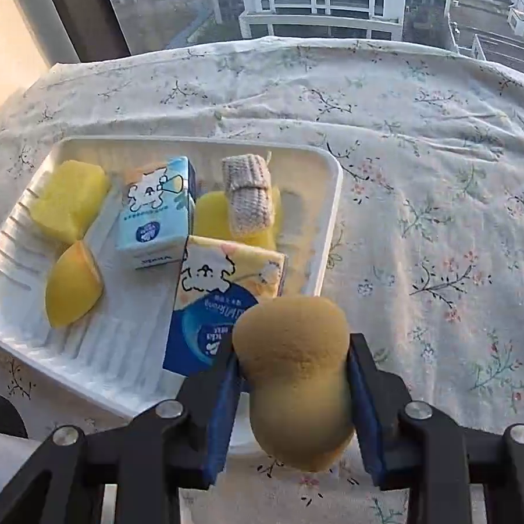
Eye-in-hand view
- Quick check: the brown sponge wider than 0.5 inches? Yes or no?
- Yes
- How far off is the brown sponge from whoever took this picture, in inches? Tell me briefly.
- Along the camera's viewing axis, the brown sponge is 3.8 inches out.
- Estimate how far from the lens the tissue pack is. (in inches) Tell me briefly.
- Along the camera's viewing axis, the tissue pack is 6.7 inches out.
